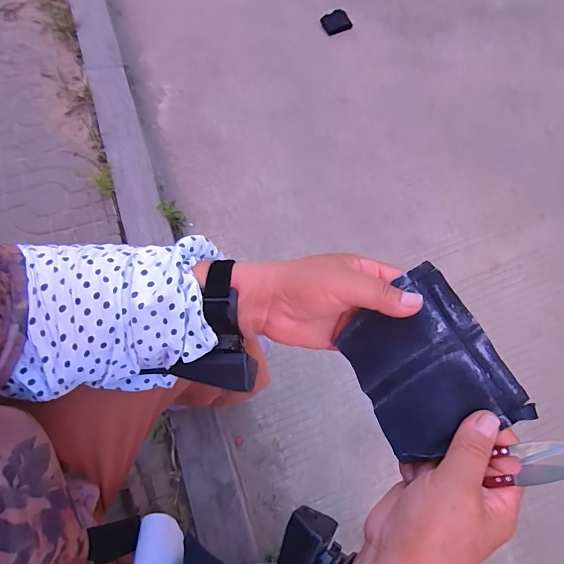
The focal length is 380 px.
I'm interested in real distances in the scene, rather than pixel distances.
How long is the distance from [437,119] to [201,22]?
3.083 ft

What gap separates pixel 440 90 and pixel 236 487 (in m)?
1.409

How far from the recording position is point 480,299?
0.996 meters

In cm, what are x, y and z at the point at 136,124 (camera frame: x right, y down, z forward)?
(-39.8, -42.6, 109.8)

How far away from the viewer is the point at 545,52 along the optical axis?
143.4cm

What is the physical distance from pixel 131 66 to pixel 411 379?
4.695 feet

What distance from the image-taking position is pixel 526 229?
113.2cm

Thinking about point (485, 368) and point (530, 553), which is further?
point (530, 553)

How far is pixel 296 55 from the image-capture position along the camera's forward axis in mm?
1378

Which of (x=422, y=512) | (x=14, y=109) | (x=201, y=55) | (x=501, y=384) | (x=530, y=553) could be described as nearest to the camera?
(x=422, y=512)

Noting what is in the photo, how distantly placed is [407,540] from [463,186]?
1.190m

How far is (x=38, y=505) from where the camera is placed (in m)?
0.256

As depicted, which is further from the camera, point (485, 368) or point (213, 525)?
point (213, 525)

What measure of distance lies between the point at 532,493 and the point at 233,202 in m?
1.064

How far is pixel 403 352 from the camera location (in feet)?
0.980

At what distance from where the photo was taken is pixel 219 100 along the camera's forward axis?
4.308ft

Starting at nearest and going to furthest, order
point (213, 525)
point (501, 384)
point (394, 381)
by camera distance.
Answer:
point (501, 384) → point (394, 381) → point (213, 525)

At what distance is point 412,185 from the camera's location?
117.8 centimetres

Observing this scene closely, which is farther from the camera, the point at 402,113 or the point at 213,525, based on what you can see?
the point at 402,113

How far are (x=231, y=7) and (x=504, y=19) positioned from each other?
1034 millimetres

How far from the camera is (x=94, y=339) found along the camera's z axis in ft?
0.968

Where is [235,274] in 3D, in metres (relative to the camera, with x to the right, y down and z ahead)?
(-0.037, -0.005, 0.310)

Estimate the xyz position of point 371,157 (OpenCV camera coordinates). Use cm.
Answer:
(27.9, -38.1, 121.1)
